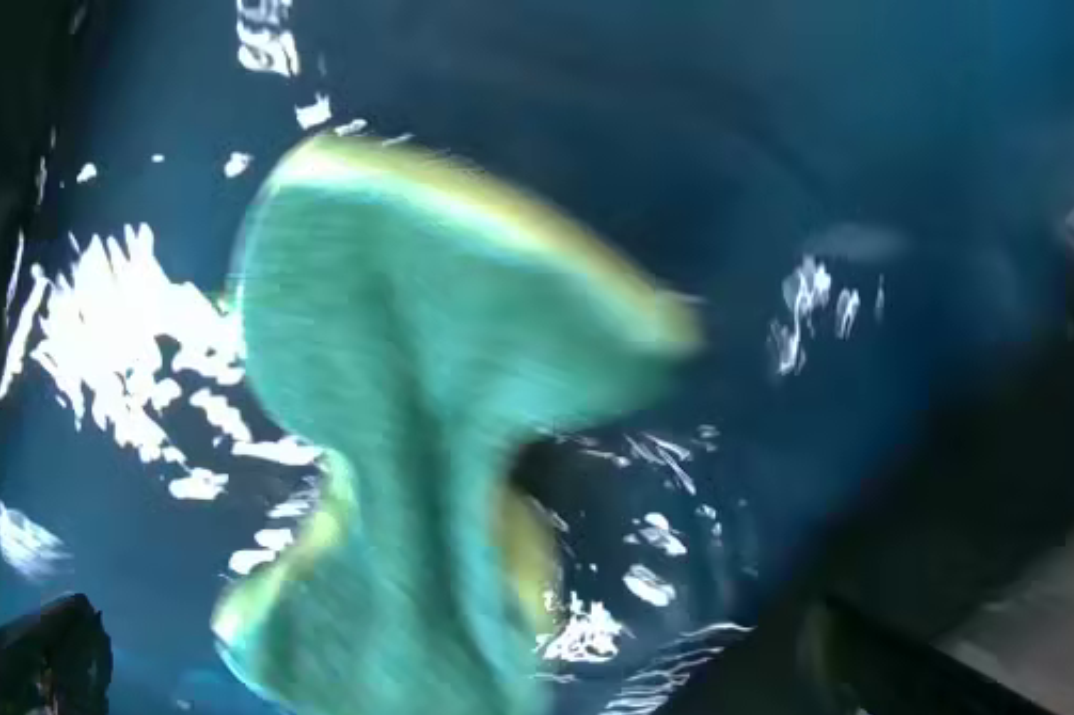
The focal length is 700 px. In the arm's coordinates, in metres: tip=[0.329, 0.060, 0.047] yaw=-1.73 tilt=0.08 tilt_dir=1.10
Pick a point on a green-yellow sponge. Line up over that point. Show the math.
Green-yellow sponge: pixel (457, 329)
Where the gripper would land: (456, 531)
Offset right in the image: about -0.001 m
Offset up in the image: about 0.036 m
Image right, in the arm's axes = (cos(yaw), sin(yaw)) = (cos(-1.73), sin(-1.73)) = (-0.159, -0.987)
Image up, in the arm's axes = (-sin(yaw), cos(yaw)) = (0.987, -0.159)
Move = offset right * image right + offset up * image up = -0.001 * (-0.159, -0.987) + 0.036 * (0.987, -0.159) = (0.036, -0.005) m
Target = tip + move = (0.329, 0.060) + (0.036, -0.005) = (0.365, 0.055) m
Length of the move = sqrt(0.036^2 + (-0.005)^2) = 0.036 m
Lined up before the move (within 0.02 m)? 0.036 >= 0.02, so no
